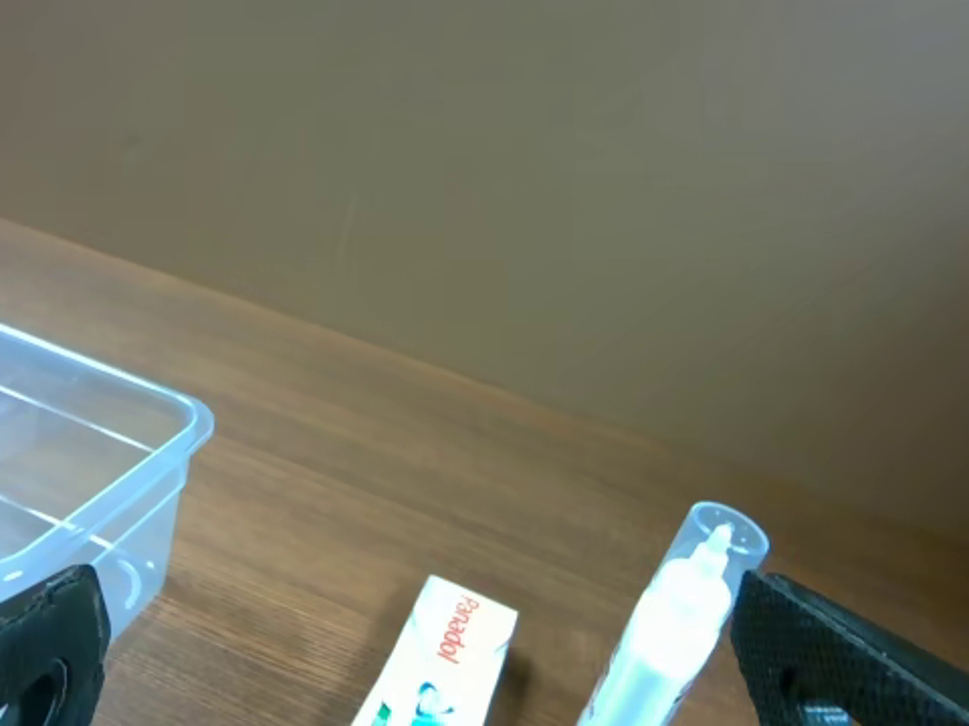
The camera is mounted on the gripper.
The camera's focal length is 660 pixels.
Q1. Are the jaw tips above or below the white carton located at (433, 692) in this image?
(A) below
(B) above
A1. B

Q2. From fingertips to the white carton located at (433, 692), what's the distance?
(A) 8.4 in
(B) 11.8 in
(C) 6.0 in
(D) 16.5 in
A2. A

